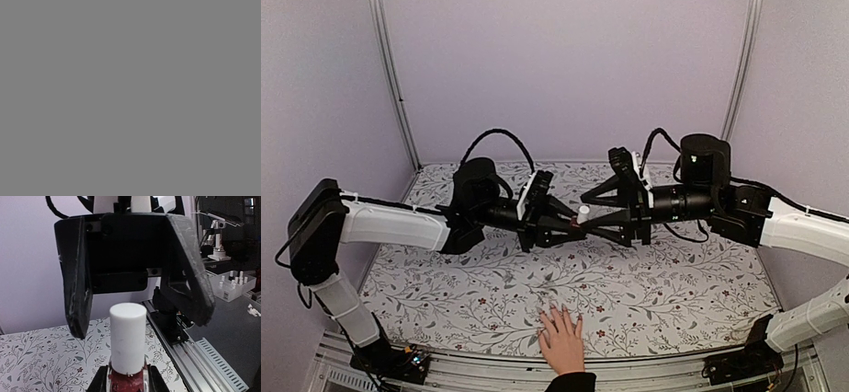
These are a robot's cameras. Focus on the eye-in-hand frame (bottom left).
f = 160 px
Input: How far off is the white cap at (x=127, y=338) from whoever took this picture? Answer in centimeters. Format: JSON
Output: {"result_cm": 6.2}
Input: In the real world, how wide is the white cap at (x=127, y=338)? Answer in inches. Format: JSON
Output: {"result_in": 0.5}
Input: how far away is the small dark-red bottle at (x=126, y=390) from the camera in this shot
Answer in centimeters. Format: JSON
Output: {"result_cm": 6.5}
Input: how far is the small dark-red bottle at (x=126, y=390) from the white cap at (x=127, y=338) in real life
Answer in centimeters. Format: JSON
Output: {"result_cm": 2.7}
